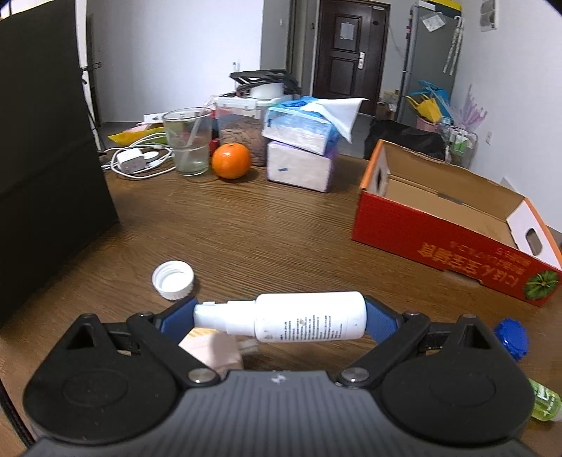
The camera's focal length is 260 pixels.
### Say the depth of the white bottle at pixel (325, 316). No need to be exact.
0.13 m

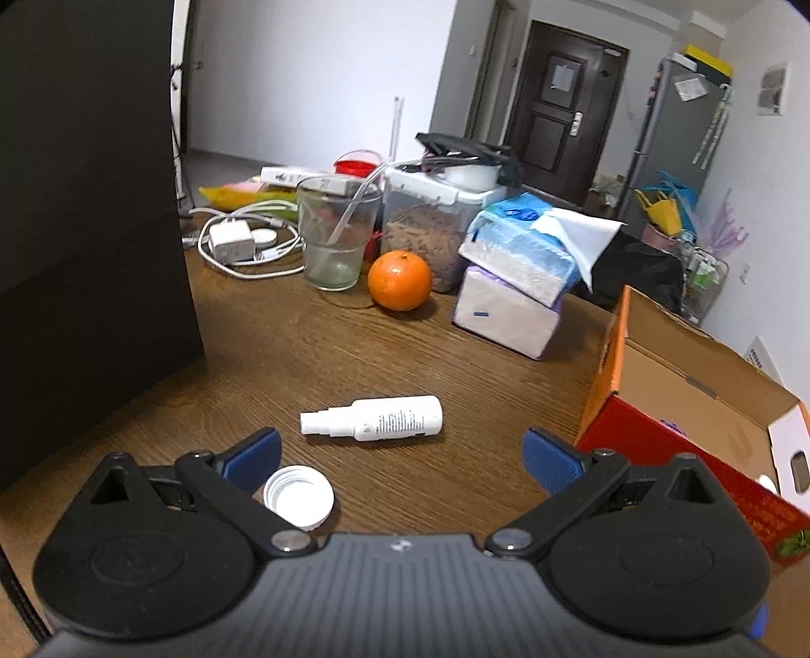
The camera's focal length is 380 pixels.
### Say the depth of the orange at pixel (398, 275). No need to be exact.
0.36 m

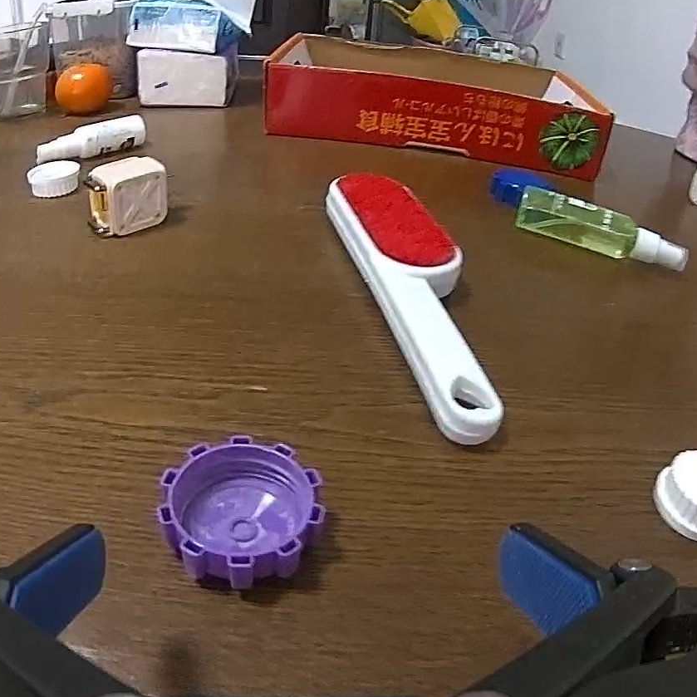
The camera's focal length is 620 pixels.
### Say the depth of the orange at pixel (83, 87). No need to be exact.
0.58 m

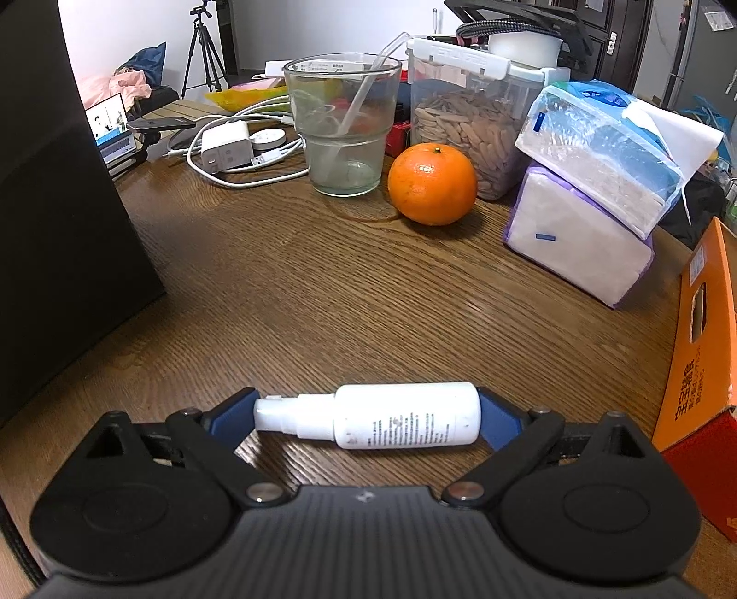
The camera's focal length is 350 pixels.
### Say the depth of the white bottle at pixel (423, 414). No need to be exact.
0.13 m

